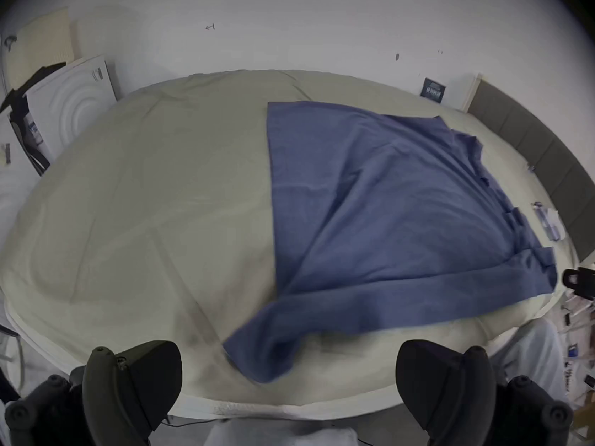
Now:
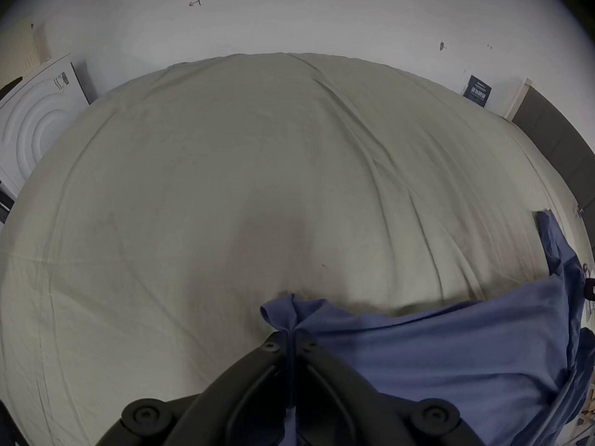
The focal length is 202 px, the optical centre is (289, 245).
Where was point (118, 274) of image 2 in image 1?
[199, 129]
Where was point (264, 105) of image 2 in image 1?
[265, 89]
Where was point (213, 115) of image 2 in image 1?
[239, 92]
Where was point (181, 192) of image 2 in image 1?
[230, 110]
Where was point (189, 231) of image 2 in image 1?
[235, 117]
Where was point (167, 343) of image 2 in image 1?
[224, 137]
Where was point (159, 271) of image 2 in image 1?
[222, 125]
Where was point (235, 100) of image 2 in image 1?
[249, 88]
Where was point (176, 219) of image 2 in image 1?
[228, 115]
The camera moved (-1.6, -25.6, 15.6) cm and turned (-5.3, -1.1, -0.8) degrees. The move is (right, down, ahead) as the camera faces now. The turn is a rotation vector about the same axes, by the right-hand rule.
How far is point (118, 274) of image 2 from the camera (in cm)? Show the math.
Same point in image 1: (199, 129)
Lens distortion: too large to triangulate
Estimated depth ≈ 12.1 cm
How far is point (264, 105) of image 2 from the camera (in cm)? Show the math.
Same point in image 1: (265, 89)
Lens distortion: too large to triangulate
Estimated depth ≈ 22.6 cm
